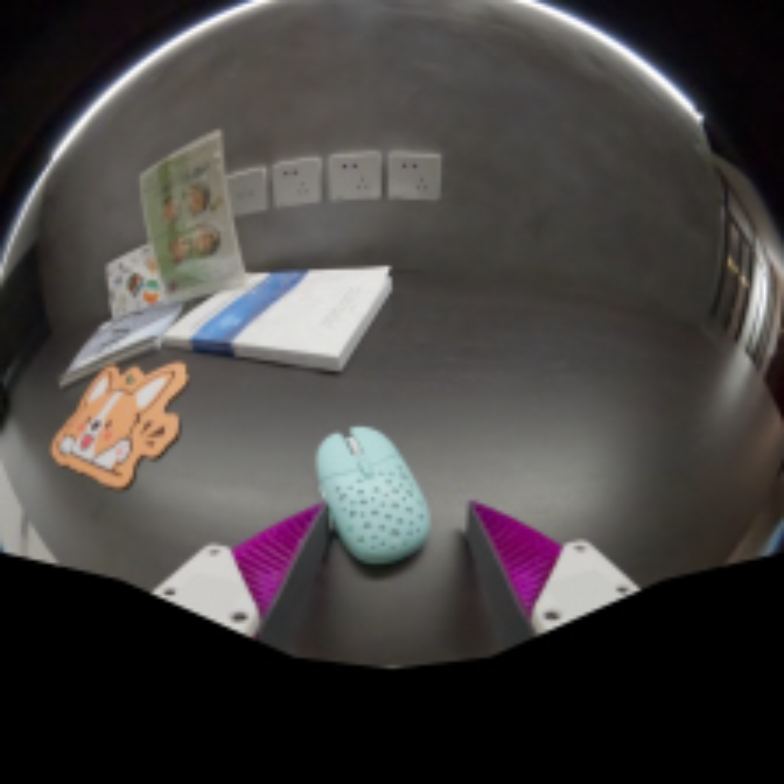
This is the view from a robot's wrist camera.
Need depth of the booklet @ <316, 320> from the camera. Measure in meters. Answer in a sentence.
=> The estimated depth of the booklet @ <316, 320> from the camera is 0.358 meters.
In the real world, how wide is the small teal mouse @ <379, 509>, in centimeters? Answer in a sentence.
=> The small teal mouse @ <379, 509> is approximately 4.9 centimeters in width.
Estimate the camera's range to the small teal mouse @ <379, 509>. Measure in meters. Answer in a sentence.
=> The small teal mouse @ <379, 509> has a depth from the camera of 0.156 meters.
